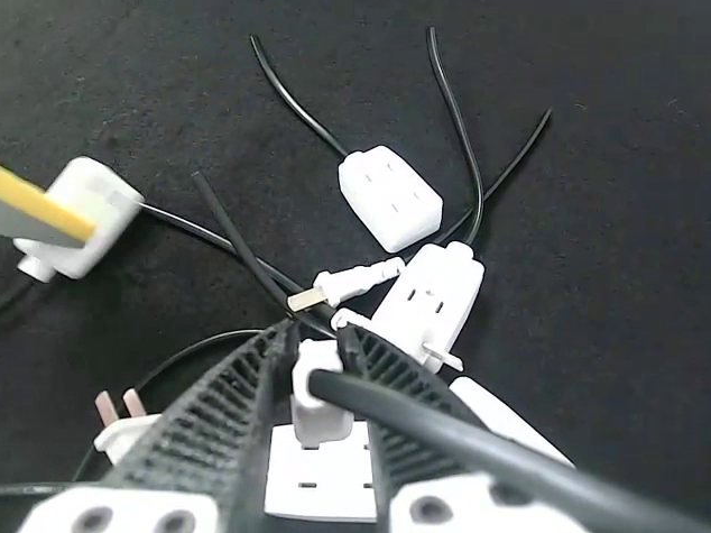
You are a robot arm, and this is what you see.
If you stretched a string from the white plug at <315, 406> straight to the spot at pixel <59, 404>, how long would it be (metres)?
0.141 m
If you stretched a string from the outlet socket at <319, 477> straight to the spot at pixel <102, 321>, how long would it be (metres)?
0.120 m
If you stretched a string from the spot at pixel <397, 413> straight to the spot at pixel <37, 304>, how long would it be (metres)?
0.200 m
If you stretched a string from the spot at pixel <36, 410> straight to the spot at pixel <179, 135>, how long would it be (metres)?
0.151 m
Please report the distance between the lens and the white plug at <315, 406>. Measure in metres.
The white plug at <315, 406> sits about 0.116 m away.
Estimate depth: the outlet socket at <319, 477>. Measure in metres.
It's roughly 0.167 m from the lens.
